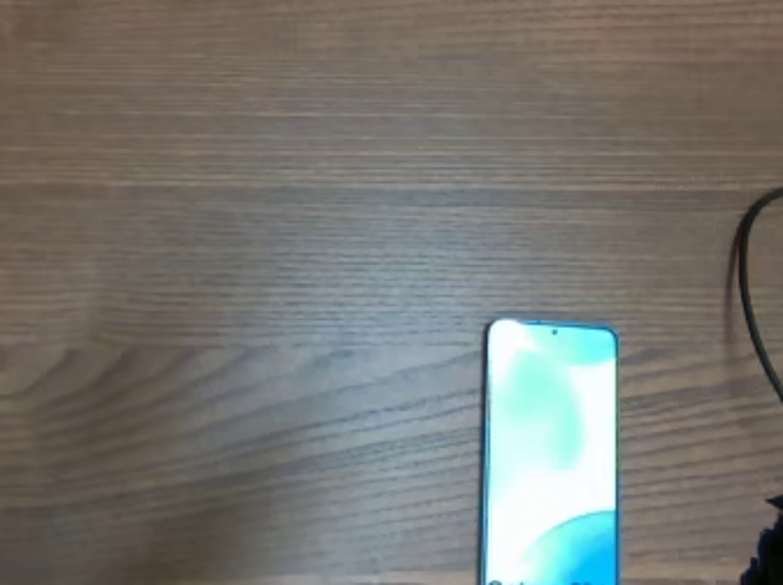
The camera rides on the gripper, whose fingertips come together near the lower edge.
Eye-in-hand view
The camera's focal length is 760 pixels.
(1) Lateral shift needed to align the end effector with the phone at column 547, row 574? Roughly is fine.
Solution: 11 centimeters to the right.
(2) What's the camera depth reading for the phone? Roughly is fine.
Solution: I'd estimate 40 centimeters.
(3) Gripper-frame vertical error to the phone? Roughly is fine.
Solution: Looks like 24 centimeters down.
